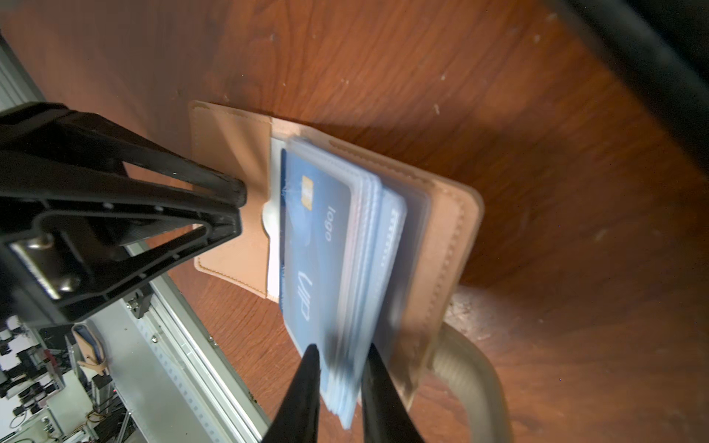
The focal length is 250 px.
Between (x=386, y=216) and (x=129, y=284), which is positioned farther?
(x=129, y=284)

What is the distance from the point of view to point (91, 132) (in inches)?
4.41

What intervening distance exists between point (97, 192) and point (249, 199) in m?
0.066

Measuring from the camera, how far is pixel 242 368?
0.223m

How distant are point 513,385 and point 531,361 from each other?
1.4cm

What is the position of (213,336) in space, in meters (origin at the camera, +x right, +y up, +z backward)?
(-0.119, -0.106, -0.235)

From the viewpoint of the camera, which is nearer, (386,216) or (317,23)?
(386,216)

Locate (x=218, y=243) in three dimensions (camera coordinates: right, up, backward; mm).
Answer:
(-63, -13, -128)

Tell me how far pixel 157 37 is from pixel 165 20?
0.044 ft

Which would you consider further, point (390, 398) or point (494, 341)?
point (494, 341)

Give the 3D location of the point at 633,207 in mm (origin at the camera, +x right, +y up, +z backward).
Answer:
(80, 2, -68)

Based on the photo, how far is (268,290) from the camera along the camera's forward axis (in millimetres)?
165

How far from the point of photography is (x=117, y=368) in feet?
1.675

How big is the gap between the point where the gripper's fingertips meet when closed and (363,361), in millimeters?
15

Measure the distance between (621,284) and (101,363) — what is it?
803mm

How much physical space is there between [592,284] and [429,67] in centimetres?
8.2

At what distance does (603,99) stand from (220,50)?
5.98 inches

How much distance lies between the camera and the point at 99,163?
12.1 cm

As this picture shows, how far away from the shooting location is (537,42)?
6.8 cm

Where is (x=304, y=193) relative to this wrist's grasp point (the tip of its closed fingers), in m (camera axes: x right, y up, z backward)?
(-0.014, 0.059, -0.012)

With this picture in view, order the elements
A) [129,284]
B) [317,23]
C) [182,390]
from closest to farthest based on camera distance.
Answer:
[317,23], [129,284], [182,390]

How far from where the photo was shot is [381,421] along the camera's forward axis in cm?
6.1

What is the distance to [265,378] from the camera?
8.14 inches

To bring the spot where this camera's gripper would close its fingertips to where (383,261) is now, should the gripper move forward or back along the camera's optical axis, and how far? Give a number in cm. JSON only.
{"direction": "back", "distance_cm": 2.2}

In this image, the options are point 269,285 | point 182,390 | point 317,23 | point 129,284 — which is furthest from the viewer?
point 182,390

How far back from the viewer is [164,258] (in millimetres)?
131

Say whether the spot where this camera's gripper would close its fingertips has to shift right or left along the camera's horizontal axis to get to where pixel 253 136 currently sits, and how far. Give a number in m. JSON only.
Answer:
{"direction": "left", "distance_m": 0.045}
